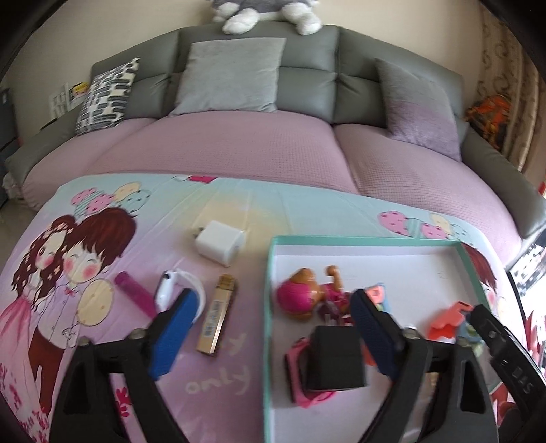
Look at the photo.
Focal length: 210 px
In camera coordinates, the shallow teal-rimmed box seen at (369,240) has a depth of 226 millimetres.
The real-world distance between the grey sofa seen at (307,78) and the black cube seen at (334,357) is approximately 929 millimetres.
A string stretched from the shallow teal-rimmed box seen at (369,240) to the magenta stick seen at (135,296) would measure 271 millimetres.
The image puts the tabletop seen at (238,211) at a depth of 287 millimetres.
